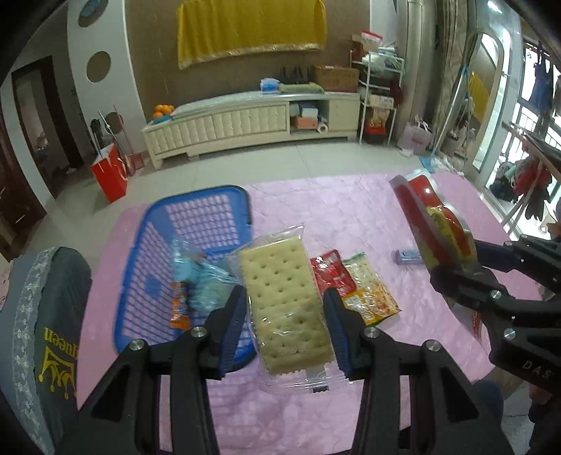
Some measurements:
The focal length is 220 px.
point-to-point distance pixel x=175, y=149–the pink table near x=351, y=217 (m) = 1.5
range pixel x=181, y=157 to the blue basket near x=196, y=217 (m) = 1.5
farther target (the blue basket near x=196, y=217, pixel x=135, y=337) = blue basket near x=196, y=217
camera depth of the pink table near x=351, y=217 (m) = 0.4
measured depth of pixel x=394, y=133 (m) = 1.5
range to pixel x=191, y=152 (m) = 1.4
